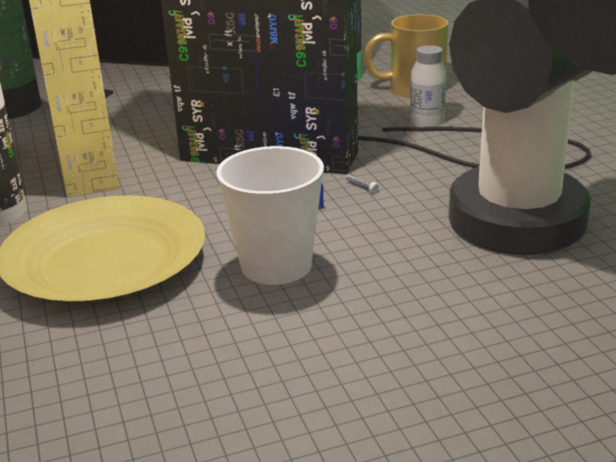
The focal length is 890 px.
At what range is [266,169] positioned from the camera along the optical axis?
31.86 inches

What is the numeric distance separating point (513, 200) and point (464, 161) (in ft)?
0.558

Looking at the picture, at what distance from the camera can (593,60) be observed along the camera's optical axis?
51.9 cm

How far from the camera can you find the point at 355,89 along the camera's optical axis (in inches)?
38.35

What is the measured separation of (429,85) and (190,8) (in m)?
0.300

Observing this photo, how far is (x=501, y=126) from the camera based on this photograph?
79.0cm

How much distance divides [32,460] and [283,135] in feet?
1.554

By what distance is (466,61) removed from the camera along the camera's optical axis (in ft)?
2.519

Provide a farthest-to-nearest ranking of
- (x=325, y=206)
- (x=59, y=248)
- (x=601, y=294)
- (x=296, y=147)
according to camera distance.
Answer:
(x=296, y=147) > (x=325, y=206) > (x=59, y=248) > (x=601, y=294)

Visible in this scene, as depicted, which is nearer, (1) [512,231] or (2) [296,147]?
(1) [512,231]

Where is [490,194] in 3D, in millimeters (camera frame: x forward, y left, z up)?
(827, -170, 34)

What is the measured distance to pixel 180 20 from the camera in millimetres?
932

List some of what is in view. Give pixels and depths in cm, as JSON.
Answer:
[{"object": "bottle", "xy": [428, 88], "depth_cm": 105.0}, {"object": "cup", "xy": [273, 216], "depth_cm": 74.0}, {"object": "plate", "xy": [100, 248], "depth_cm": 84.5}, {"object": "mug", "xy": [408, 47], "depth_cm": 112.8}]

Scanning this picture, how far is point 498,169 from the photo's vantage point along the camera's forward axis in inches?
31.89

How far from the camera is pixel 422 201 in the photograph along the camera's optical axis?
0.910m

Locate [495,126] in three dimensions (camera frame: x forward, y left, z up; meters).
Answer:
(0.794, -0.167, 0.093)

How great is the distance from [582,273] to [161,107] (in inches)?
24.05

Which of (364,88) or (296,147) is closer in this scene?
(296,147)
